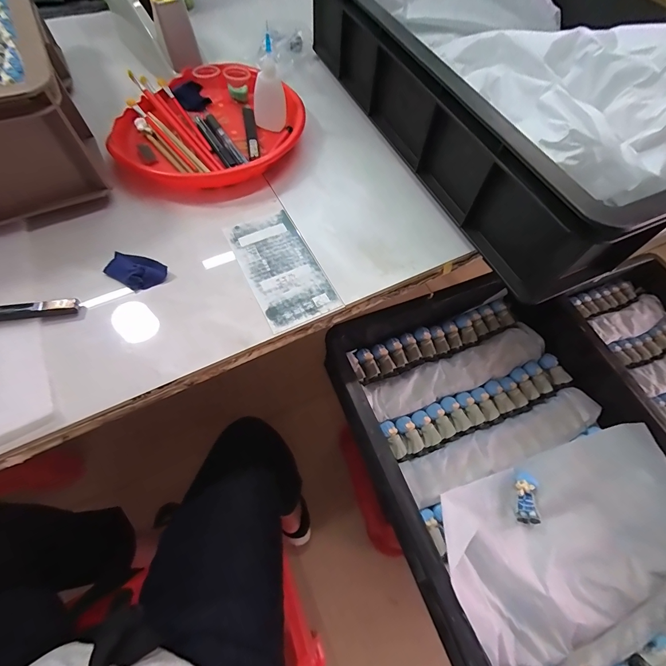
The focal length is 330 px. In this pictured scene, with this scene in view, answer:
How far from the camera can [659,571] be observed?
42.5 centimetres

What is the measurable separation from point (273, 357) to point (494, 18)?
2.788 ft

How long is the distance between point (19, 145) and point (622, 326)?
1041 millimetres

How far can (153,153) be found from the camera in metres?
0.445

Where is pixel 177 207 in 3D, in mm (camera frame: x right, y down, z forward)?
(-195, -157, 414)

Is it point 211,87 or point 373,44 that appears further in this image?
point 211,87

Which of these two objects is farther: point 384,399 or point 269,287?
point 384,399

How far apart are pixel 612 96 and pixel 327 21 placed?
40.7cm

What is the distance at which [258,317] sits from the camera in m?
0.338

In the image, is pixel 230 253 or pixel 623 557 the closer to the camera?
pixel 230 253

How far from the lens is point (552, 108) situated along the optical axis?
349 millimetres

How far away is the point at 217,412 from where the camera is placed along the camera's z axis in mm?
968

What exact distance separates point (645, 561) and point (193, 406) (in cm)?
94.9

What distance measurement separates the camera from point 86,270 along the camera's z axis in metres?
0.357

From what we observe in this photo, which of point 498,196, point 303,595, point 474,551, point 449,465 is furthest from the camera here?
point 303,595

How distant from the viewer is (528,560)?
1.353ft

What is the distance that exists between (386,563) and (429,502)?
560 mm

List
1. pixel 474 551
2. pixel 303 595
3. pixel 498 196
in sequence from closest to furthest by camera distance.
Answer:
pixel 498 196 → pixel 474 551 → pixel 303 595

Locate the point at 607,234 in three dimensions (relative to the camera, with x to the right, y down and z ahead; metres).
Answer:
(0.213, -0.076, 0.257)

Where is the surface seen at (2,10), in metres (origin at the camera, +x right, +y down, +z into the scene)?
(-0.463, -0.452, 0.463)

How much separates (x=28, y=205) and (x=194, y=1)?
1.911 feet

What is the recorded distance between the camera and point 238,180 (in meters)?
0.412

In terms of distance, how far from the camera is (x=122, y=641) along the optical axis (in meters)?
0.294
